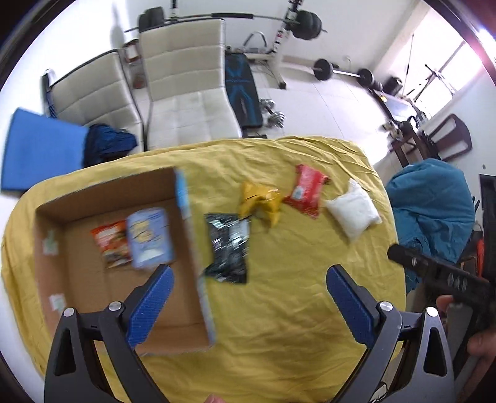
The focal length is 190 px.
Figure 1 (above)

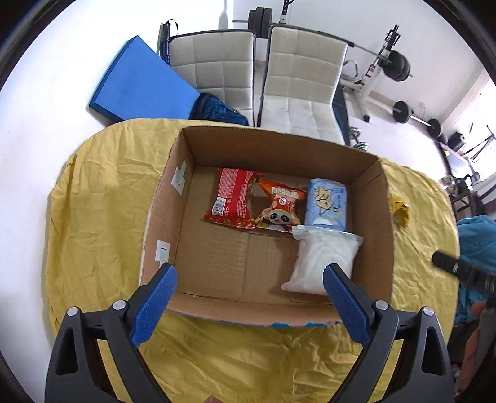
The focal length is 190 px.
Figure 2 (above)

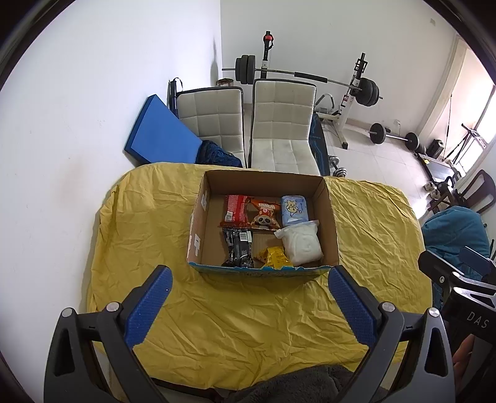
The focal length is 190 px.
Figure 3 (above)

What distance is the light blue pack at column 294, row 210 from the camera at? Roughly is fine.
513 millimeters

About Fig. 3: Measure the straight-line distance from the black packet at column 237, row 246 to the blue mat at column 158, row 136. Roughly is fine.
579 millimeters

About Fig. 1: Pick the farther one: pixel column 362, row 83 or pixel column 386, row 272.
pixel column 362, row 83

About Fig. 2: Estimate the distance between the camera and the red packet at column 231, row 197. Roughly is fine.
296 millimeters

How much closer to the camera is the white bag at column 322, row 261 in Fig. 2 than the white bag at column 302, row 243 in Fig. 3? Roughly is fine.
192 millimeters

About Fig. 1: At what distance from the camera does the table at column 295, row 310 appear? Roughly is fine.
314 millimeters

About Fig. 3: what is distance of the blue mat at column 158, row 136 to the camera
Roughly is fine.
693 millimeters

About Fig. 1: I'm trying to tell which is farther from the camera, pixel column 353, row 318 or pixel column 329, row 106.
pixel column 329, row 106

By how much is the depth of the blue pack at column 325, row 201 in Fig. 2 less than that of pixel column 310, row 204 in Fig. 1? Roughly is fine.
63 millimeters

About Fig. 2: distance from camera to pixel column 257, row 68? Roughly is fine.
1302 millimeters

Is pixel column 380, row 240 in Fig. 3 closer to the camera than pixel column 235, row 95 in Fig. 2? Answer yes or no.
yes

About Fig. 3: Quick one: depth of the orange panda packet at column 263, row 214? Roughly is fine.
490 millimeters

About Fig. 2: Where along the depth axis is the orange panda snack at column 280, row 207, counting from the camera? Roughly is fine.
279 millimeters

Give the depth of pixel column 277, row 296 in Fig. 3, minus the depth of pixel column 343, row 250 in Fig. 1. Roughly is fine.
73 millimeters

